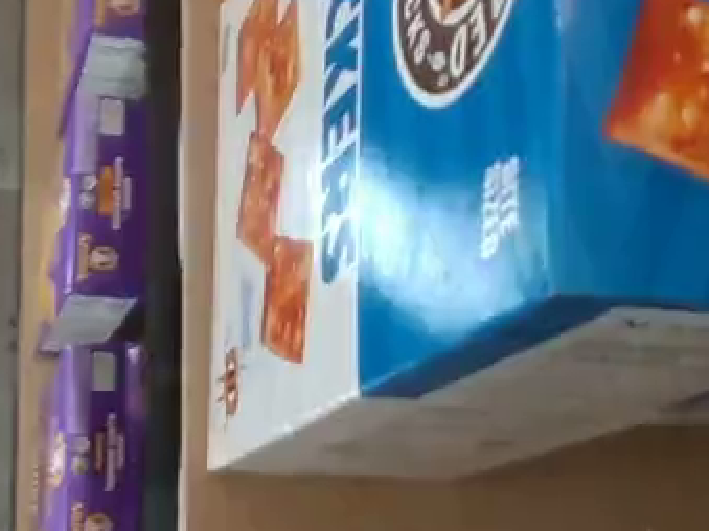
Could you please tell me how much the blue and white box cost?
The photo doesn't show a price, so I can't tell how much it cost.
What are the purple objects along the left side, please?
Purple packaged product boxes
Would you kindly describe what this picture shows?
A blue and white box with pictures of reddish-orange baked snacks stands out against a tan surface, with a row of purple packages off to the left.
How far is the blue carton at (638, 107) from me, looking through this camera?
It's 6.5 inches away.
